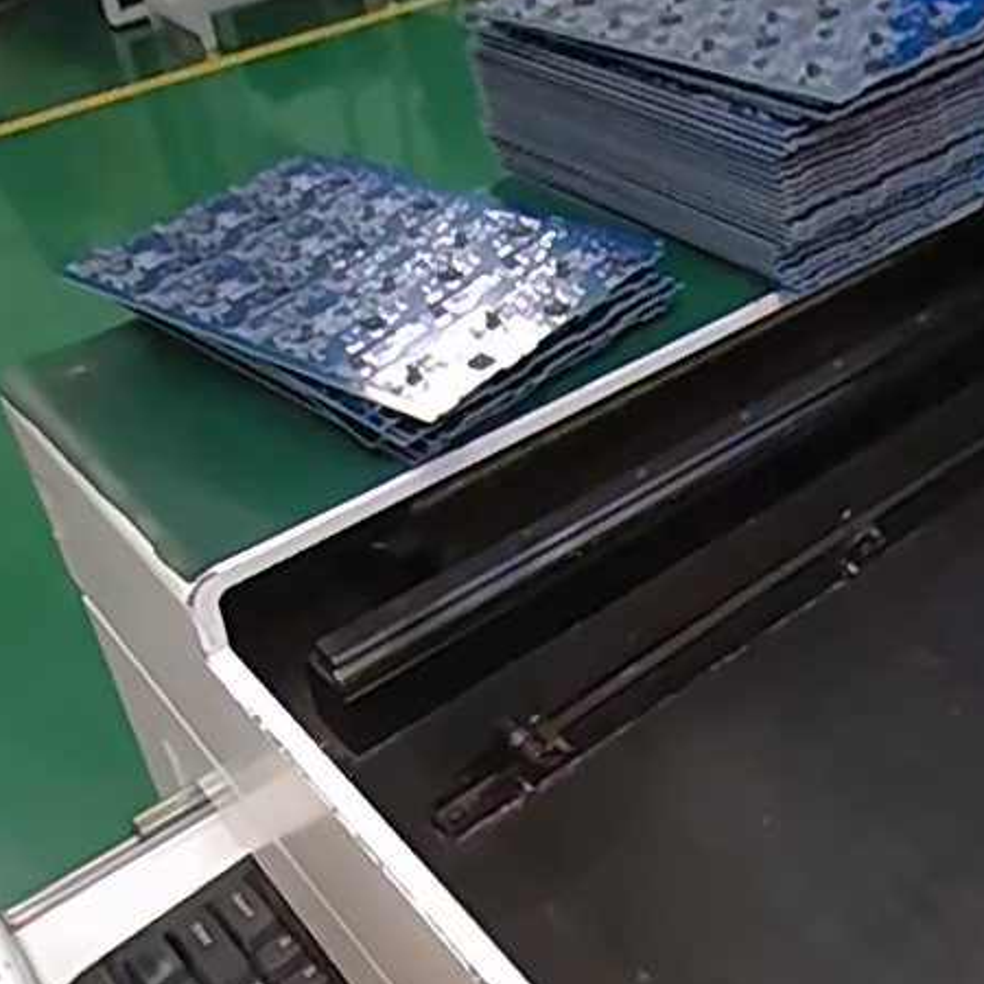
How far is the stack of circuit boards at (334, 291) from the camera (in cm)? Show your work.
Edges: (68, 268), (677, 291)
Physical size ≈ 23.4 cm
Size in pixels = √((677 - 68)² + (291 - 268)²) = 609 px
Focal length ≈ 1240 px
Depth = focal length × physical size / size in pixels = 1240 × 23.4 / 609 = 47.6 cm
